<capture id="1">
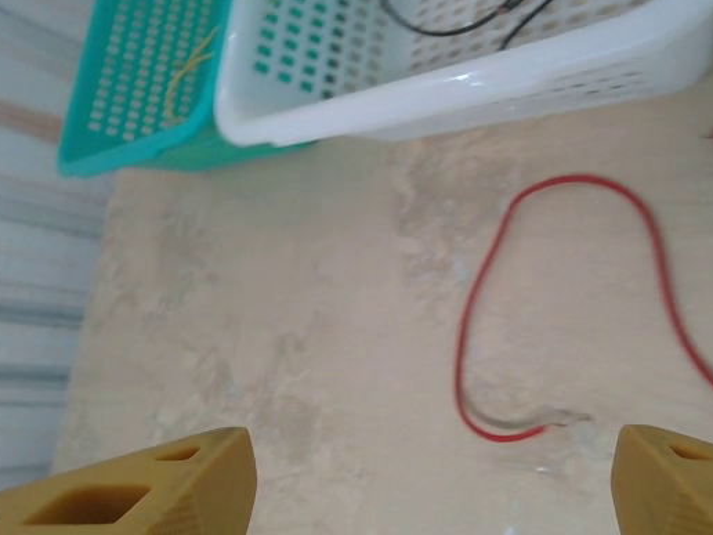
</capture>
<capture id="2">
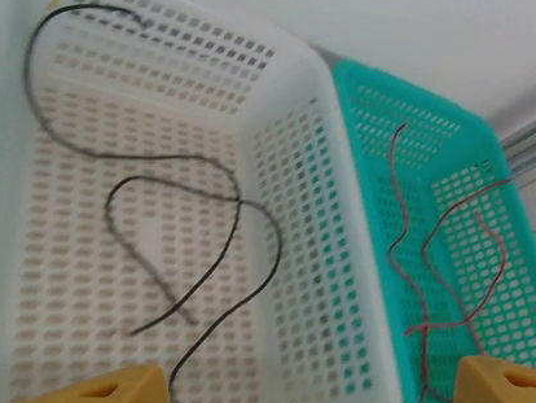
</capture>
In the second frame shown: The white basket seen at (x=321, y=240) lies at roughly 40 centimetres from the camera.
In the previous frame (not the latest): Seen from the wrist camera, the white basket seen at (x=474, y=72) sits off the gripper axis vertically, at 4 centimetres up.
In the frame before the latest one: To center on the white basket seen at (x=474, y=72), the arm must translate right.
